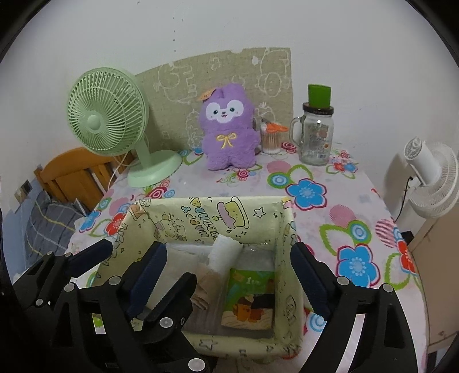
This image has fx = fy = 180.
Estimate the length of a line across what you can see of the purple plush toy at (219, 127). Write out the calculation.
Physical span ≈ 12.0 cm
Edge pixels: (202, 129), (252, 124)
Span in the image = √((252 - 202)² + (129 - 124)²) = 50 px
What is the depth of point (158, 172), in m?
0.44
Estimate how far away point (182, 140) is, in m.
0.54
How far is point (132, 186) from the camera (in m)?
0.44
